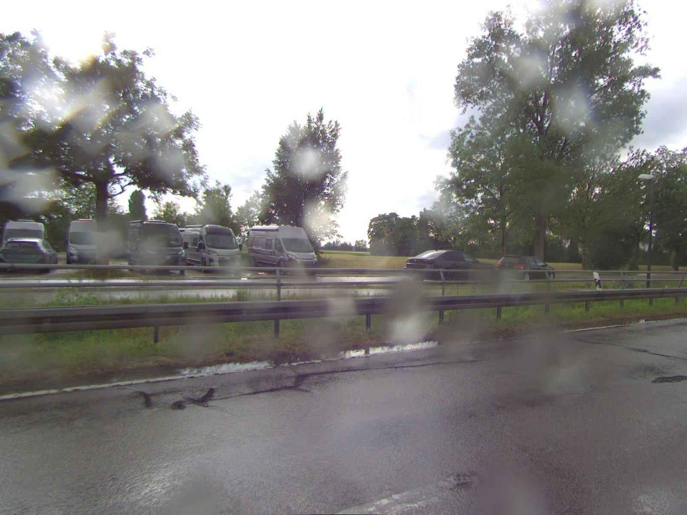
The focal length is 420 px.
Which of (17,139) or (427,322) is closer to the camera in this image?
(427,322)

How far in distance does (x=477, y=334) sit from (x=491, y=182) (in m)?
26.5

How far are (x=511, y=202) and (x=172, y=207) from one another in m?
47.4

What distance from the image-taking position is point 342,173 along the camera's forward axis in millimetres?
35065

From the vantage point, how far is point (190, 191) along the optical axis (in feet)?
67.9

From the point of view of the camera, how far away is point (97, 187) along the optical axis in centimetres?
1764

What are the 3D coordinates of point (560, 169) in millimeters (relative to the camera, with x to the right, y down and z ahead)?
(20157, -7813, 39293)

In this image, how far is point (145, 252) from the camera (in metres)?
19.7

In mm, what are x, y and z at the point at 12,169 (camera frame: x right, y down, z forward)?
(-14142, -3618, 18076)

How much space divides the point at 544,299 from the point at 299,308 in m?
7.18

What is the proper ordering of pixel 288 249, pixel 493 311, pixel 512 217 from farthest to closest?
pixel 512 217
pixel 288 249
pixel 493 311

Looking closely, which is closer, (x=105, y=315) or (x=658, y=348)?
(x=105, y=315)

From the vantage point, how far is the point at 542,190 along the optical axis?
105 feet

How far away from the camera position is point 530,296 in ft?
35.2

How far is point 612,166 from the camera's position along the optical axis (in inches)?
1616

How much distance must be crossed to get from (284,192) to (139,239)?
598 inches

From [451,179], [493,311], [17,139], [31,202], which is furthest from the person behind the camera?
[31,202]

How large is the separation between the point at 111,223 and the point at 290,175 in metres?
31.0

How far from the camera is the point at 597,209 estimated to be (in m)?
43.7

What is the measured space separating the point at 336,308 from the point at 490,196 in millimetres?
29888

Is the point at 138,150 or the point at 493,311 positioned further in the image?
the point at 138,150

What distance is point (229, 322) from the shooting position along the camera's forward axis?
7.91m

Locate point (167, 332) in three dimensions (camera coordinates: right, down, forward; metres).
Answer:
(-3.08, 1.26, 7.37)
